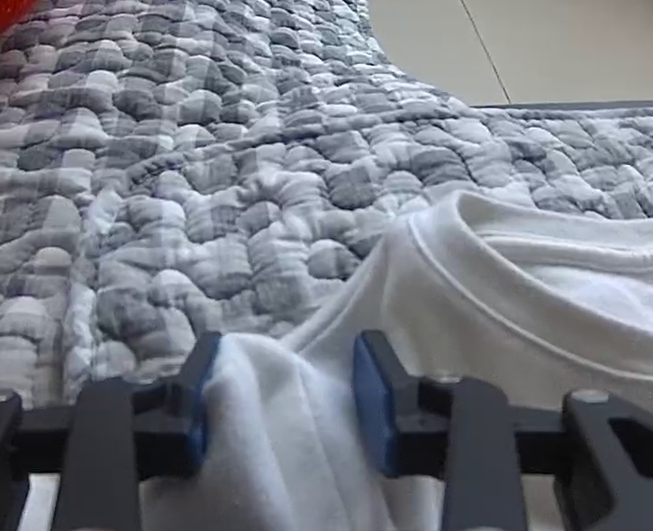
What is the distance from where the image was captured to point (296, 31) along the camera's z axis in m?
0.37

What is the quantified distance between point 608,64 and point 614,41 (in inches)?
3.42

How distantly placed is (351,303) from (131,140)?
0.443 ft

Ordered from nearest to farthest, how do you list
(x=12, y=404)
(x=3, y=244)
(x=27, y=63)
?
(x=12, y=404) < (x=3, y=244) < (x=27, y=63)

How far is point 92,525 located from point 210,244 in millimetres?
133

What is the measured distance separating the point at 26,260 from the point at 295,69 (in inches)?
6.90

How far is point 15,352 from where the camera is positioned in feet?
0.55

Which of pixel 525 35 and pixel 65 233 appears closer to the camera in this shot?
pixel 65 233

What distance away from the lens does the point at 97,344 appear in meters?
0.17

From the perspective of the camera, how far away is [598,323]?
14.4 centimetres

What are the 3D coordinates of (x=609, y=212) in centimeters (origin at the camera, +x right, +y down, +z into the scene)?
(9.4, -1.6, 20.9)

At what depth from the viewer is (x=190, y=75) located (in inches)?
11.23

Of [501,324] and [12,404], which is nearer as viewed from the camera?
[12,404]

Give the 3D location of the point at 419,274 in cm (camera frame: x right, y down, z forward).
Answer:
(2.1, 0.2, 15.3)

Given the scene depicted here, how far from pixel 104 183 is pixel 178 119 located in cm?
5.1

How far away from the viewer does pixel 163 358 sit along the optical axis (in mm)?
166

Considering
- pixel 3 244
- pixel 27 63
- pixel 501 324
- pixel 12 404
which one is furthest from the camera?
pixel 27 63

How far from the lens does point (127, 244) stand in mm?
194

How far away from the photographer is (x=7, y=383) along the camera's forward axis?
16.2cm

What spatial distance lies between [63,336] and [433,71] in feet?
2.91

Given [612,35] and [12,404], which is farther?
[612,35]

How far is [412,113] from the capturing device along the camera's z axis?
0.24 m

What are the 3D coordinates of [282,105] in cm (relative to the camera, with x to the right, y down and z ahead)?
(-1.8, -6.7, 27.7)
